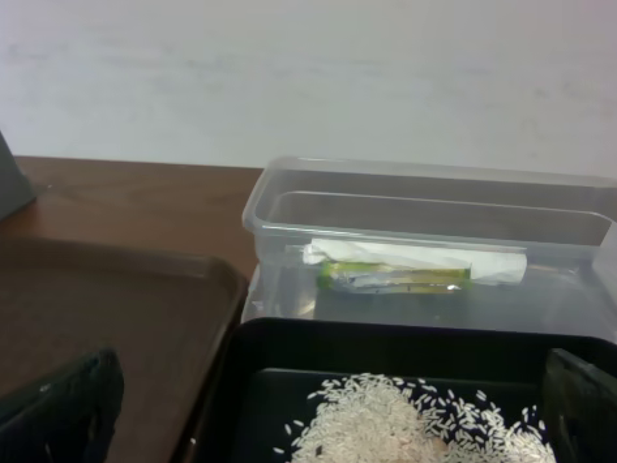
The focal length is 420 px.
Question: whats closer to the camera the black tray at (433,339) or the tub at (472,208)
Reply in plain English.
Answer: The nearer to the camera, of the black tray at (433,339) and the tub at (472,208), is the black tray.

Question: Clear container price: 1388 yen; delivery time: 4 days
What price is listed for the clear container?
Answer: 1388 yen

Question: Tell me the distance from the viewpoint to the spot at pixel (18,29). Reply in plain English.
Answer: The spot at pixel (18,29) has a depth from the camera of 0.549 m.

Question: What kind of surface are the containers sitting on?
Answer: They are on a brown surface in front of a pale wall.

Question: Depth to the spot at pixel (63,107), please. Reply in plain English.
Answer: Seen from the camera, the spot at pixel (63,107) lies at a depth of 0.598 m.

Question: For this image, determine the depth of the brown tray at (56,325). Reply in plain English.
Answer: Along the camera's viewing axis, the brown tray at (56,325) is 0.336 m out.

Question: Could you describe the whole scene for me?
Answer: A black tray with a pile of white, rice-like grains sits in front, with a clear plastic container behind it holding a white packet and a green and yellow one. A dark brown tray is on the left, and a plain pale wall is in the background. Dark gripper fingers show at the lower left and right edges.

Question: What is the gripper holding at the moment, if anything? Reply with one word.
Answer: Nothing

